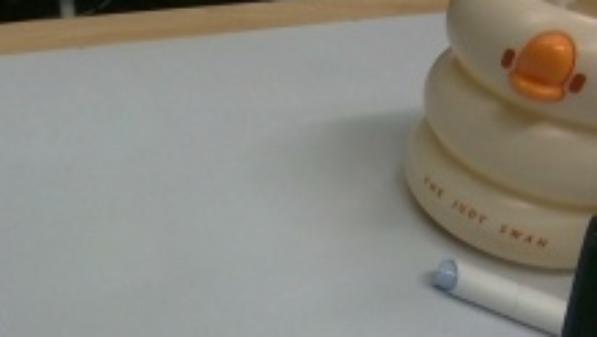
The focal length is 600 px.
### Is the holder @ (587, 113) more in the foreground than point (327, 217)? Answer yes or no.
yes

### Report the depth value at point (119, 330). Reply in plain English.
From the lens, point (119, 330) is about 19.5 centimetres away.

### Looking at this photo, is point (291, 34) or point (335, 190) farther from where the picture was taken? Reply in plain English.
For point (291, 34) versus point (335, 190), the deeper object is point (291, 34).

